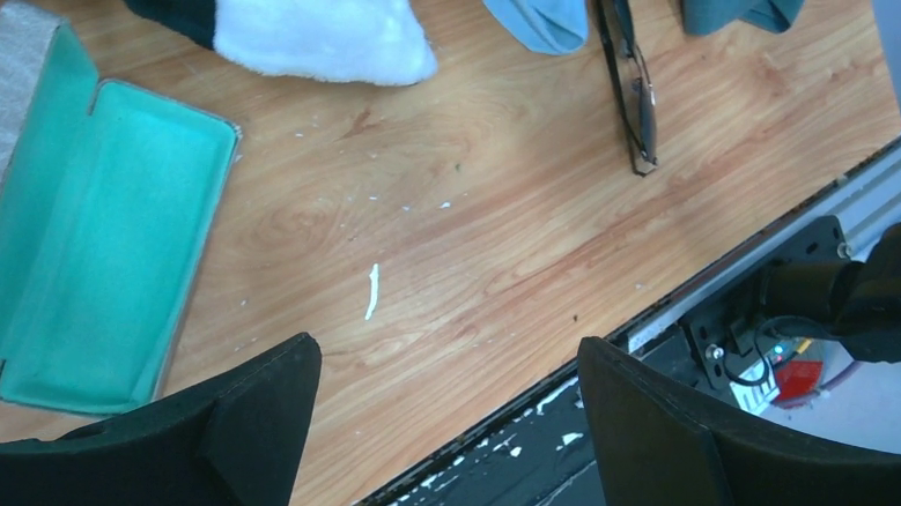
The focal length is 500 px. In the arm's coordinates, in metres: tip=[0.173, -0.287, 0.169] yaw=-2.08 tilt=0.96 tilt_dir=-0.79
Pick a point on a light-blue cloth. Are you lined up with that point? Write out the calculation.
Light-blue cloth: pixel (546, 23)
Going straight down, the gripper lands at: (350, 319)
Offset right in the image ≈ 0.122 m
Offset up in the image ≈ 0.198 m
Image right, in the arm's axes = (cos(yaw), sin(yaw)) = (cos(-2.08), sin(-2.08)) = (-0.487, -0.873)
Image up, in the arm's axes = (-sin(yaw), cos(yaw)) = (0.873, -0.487)
Move = offset right · image right + offset up · image up = 0.122 · (-0.487, -0.873) + 0.198 · (0.873, -0.487) = (0.113, -0.203) m
Goal = tip + move = (0.173, -0.287) + (0.113, -0.203) = (0.286, -0.490) m
Length of the move = √(0.113² + (-0.203)²) = 0.232 m
Lined up (within 0.02 m)? 0.232 ≥ 0.02, so no
